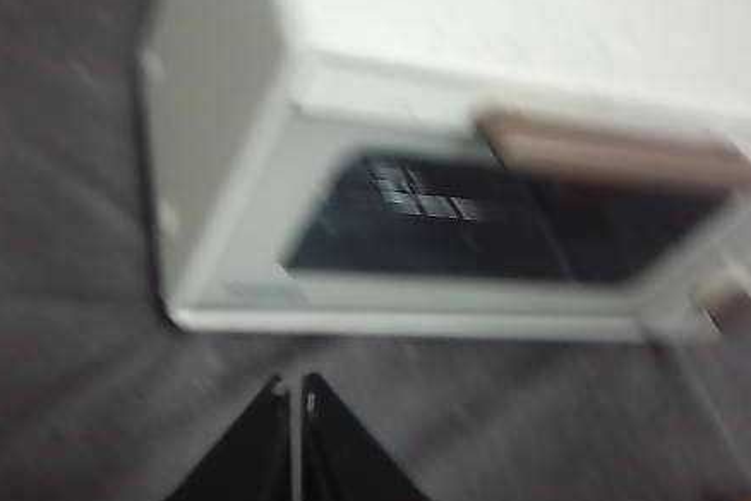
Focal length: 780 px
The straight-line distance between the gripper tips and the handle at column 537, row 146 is 0.179m.
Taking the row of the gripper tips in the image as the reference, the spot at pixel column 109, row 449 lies below it.
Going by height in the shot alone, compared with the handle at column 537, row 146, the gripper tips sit lower.
